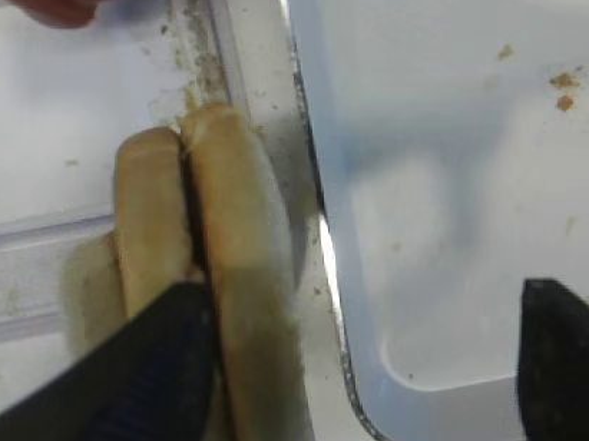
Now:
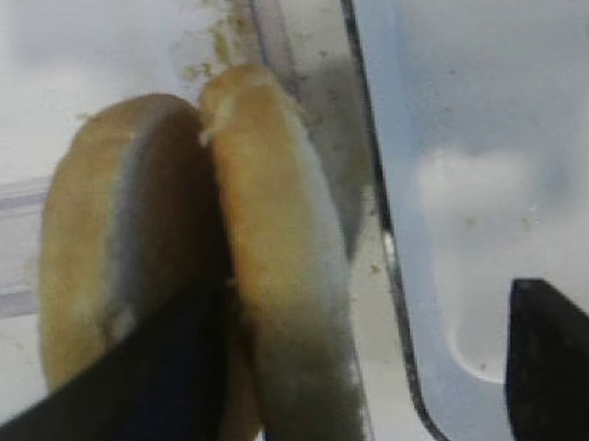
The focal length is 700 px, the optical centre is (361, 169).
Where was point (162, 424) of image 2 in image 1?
on the gripper
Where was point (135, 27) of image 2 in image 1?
[120, 87]
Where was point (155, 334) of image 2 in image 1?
on the gripper
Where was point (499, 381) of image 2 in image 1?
[428, 389]
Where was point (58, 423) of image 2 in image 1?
on the gripper
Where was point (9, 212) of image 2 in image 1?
out of view
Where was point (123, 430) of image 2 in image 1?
on the gripper
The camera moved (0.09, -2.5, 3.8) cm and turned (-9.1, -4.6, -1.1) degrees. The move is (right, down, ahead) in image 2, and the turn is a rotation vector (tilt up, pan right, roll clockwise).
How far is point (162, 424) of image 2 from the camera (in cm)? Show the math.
In image 1: it moves with the camera, so can't triangulate
Estimated depth ≈ 8.9 cm
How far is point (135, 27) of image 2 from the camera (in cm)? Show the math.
In image 1: (120, 87)
Lens distortion: small
With the camera's turn undone = (120, 87) rotated by (9.1, 4.6, 1.1) degrees = (177, -30)
Shift in y = -30 − 27 = -57 px
Pixels from centre = -30 − 169 = -199 px
Depth = (focal length × move down − pixels from centre × move ahead) / shift = (700 × (-2.5) − (-199) × 3.8) / (-57) = (-1750 − (-756.2)) / (-57) = -993.8 / (-57) = 17.4 cm
